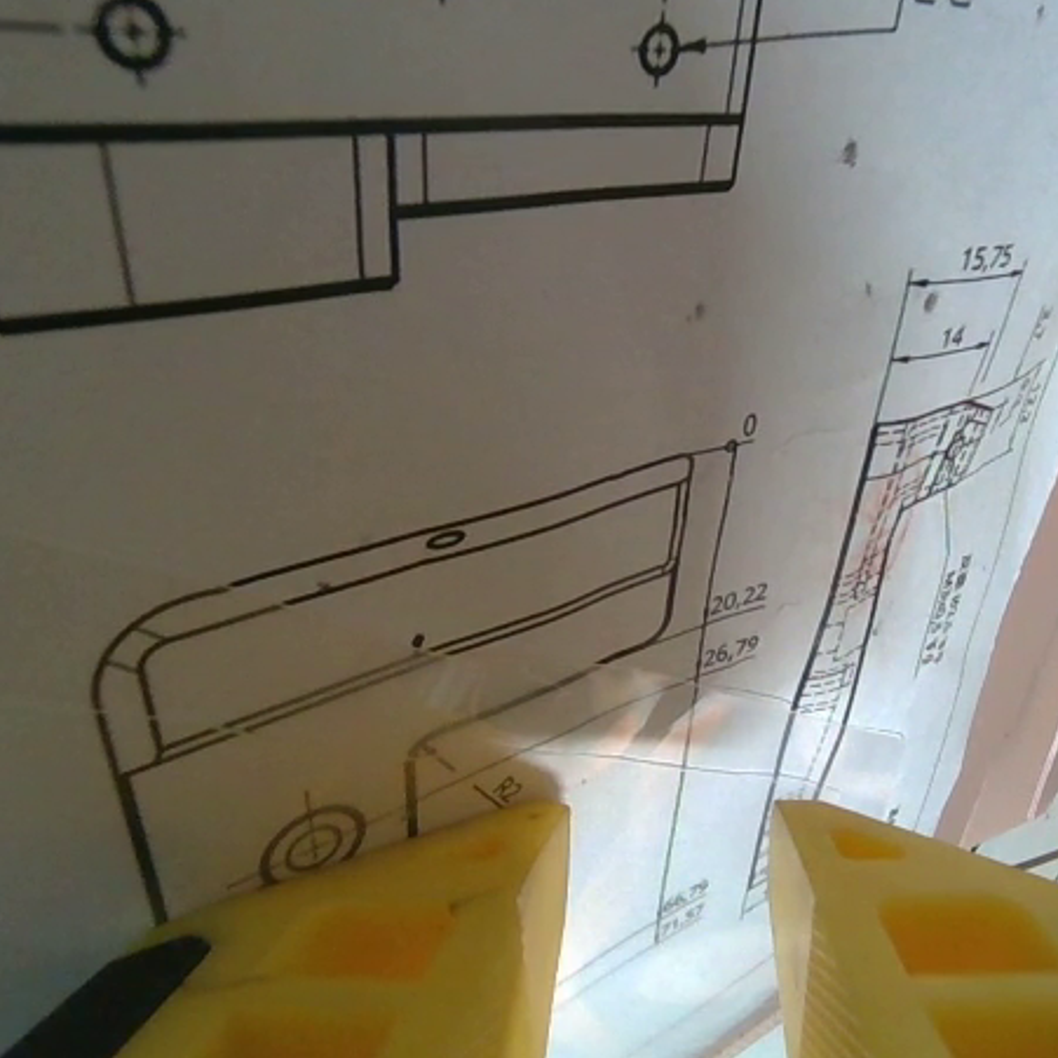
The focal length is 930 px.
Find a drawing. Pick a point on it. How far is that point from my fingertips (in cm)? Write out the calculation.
Where the fingertips would meet: at (661, 843), depth ≈ 9.4 cm
Drawing: at (310, 711), depth ≈ 6.6 cm
Ahead = object depth − fingertip depth = 6.6 − 9.4 = -2.8 cm
Right of the fingertips ≈ -2.5 cm
Down from the fingertips ≈ -2.0 cm
Distance = √(ahead² + right² + down²) = √((-2.8)² + (-2.5)² + (-2.0)²) = 4.3 cm
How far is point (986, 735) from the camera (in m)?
0.158
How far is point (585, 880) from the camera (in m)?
0.100
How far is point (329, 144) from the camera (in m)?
0.049
